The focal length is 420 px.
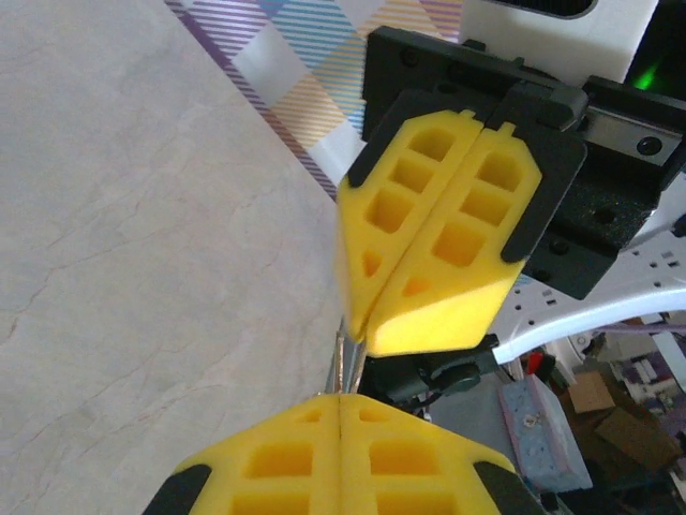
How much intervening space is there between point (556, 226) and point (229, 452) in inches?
4.92

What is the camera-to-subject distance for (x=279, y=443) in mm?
71

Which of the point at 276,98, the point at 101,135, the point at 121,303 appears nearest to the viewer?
the point at 121,303

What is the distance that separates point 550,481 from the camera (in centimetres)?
69.2

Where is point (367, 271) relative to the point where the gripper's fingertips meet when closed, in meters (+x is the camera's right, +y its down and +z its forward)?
(0.006, -0.032, 0.008)

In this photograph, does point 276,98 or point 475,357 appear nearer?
point 475,357

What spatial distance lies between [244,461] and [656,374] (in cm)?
366.0

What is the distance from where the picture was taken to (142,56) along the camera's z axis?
0.447 meters

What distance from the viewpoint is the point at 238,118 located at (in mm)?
545

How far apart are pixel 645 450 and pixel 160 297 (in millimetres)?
3131

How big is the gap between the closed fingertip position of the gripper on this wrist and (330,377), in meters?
0.357

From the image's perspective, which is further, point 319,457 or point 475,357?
point 475,357

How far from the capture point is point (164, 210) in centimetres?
36.8

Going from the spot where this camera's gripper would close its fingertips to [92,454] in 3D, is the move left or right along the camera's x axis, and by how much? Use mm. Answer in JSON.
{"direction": "left", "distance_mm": 139}

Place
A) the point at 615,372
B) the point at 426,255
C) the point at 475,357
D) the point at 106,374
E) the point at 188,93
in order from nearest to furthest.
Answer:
the point at 426,255 < the point at 106,374 < the point at 475,357 < the point at 188,93 < the point at 615,372

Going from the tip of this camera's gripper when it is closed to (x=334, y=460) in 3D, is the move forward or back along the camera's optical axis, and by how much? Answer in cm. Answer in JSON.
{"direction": "back", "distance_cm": 2.9}

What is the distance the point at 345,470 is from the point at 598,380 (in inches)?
122.97

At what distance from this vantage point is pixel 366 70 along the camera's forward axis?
0.469ft

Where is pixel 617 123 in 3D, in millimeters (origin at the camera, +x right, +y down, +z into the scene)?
(81, -39, 120)

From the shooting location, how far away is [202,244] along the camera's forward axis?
38.4 cm

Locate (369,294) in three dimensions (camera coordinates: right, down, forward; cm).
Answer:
(0.7, 0.8, 9.7)

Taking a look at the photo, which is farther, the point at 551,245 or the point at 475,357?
the point at 475,357

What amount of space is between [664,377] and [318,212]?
3320mm

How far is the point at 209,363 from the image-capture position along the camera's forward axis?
329 millimetres

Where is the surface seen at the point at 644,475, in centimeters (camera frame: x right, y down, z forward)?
(187.3, 131.9, 253.6)

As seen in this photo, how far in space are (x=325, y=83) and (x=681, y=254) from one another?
49.2 centimetres

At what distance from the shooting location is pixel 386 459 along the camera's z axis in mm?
72
